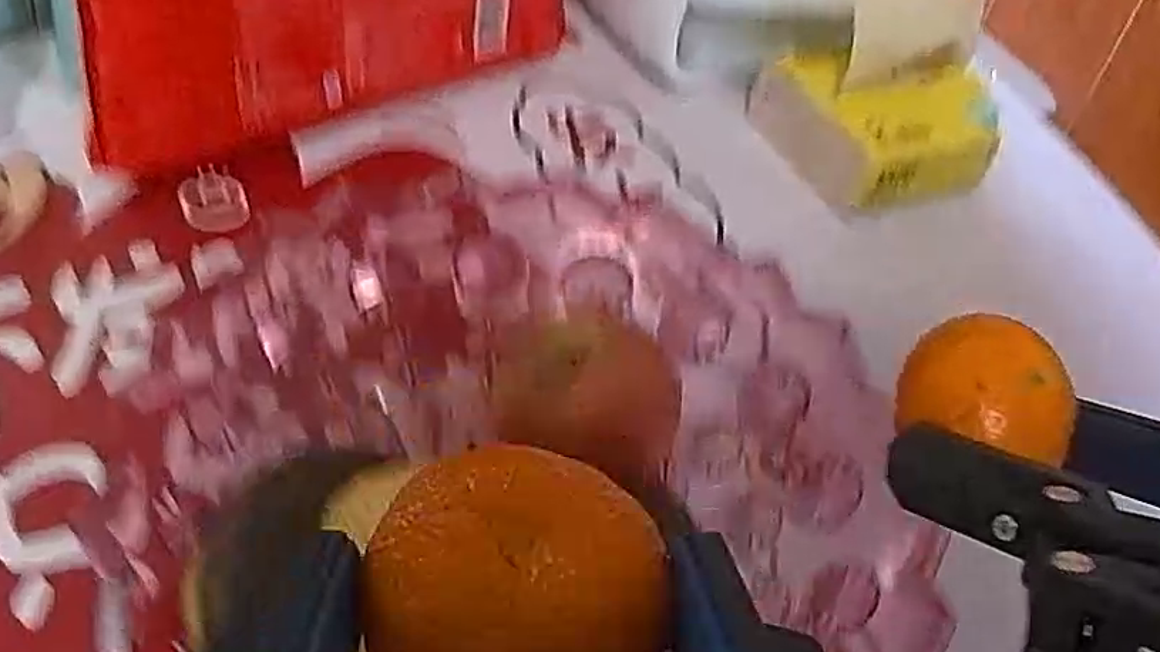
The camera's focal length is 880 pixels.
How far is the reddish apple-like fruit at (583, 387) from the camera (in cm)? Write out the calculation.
True size: about 6.6 cm
Edge pixels: (503, 356), (678, 425)
Size in the image = sqrt((678 - 503)^2 + (425 - 356)^2) = 188 px
Depth = focal length * true size / size in the image = 880 * 6.6 / 188 = 30.9 cm
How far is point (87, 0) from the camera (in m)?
0.339
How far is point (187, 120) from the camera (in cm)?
39.2
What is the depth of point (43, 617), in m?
0.272
